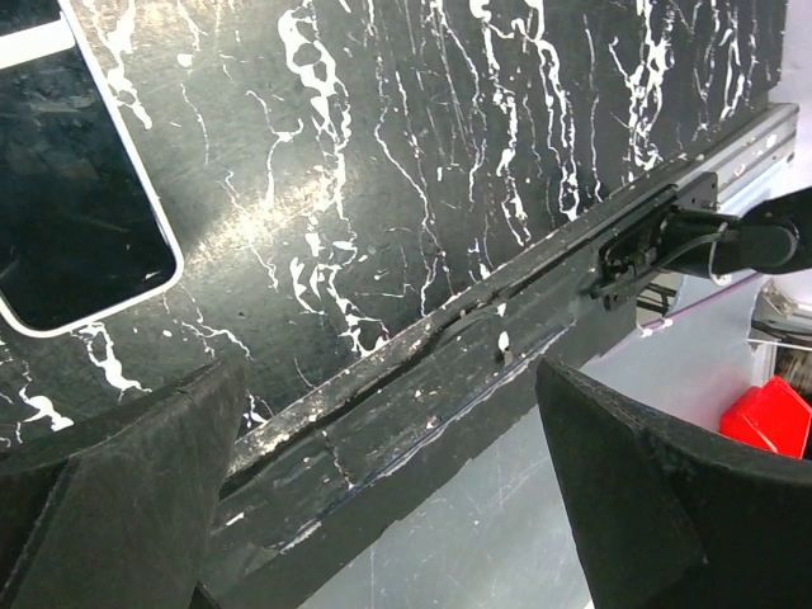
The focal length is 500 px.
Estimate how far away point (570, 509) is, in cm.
12.2
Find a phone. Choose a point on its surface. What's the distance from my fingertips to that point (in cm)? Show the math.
Where the fingertips would meet: pixel (390, 369), depth ≈ 14.9 cm
Phone: pixel (89, 244), depth ≈ 21.6 cm
Forward = object depth - fingertip depth = 21.6 - 14.9 = 6.7 cm
Right of the fingertips ≈ -13.3 cm
Down from the fingertips ≈ -4.6 cm
Total distance = sqrt(forward^2 + right^2 + down^2) = sqrt(6.7^2 + (-13.3)^2 + (-4.6)^2) = 15.6 cm
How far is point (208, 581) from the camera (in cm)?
31.4
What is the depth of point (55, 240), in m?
0.209
